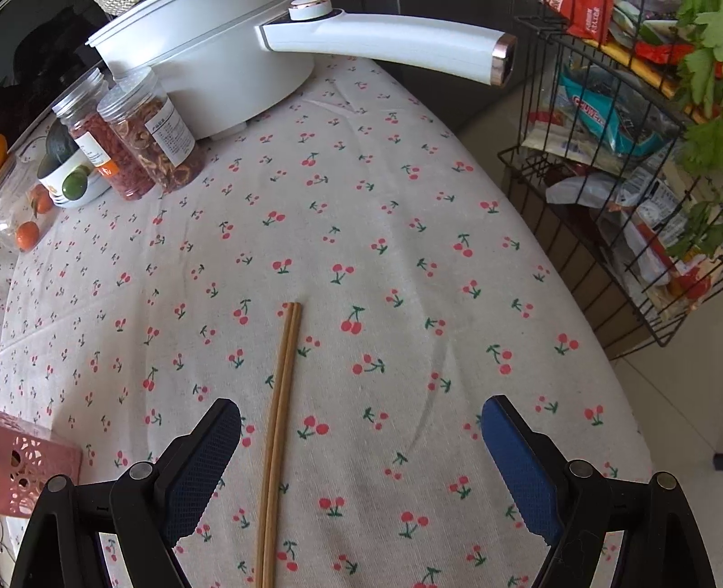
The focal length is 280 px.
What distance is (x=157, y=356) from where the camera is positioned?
207 millimetres

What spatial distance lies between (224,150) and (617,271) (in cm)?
44.5

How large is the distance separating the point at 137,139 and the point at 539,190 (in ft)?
1.419

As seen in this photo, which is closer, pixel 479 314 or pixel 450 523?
pixel 450 523

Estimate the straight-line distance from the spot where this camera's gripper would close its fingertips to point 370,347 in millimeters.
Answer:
63

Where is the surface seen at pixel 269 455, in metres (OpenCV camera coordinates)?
(-0.052, 0.085, 0.168)

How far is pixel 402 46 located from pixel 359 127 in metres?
0.106

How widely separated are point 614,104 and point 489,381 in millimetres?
258

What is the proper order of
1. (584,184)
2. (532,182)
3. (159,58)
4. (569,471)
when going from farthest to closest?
(532,182)
(584,184)
(159,58)
(569,471)

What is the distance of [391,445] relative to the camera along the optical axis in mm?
164

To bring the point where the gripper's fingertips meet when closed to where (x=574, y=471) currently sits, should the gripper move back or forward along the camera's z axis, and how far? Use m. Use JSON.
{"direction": "back", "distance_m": 0.065}

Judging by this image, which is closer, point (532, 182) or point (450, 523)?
point (450, 523)

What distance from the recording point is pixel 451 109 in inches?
24.12

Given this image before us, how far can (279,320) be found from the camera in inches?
8.15

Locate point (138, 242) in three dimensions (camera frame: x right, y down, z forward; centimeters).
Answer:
(-21.2, -5.9, 25.9)

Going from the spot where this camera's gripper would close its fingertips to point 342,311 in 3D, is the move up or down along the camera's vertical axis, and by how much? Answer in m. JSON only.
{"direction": "up", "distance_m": 0.032}

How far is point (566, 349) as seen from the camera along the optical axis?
0.167 metres

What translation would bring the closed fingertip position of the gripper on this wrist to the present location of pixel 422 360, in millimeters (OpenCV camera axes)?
(32, -5, 53)

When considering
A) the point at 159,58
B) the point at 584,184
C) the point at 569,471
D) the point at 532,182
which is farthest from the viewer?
the point at 532,182

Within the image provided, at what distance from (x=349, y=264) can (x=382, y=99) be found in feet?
0.670

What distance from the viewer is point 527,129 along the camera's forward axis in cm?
32.5

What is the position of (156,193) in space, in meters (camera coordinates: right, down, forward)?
(-0.217, -0.116, 0.286)

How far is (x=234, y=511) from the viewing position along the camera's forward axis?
0.156 meters

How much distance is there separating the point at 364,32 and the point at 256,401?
265mm

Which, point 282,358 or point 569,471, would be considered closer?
point 569,471

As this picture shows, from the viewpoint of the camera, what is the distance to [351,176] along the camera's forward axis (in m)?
0.252

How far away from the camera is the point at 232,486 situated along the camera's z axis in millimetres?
163
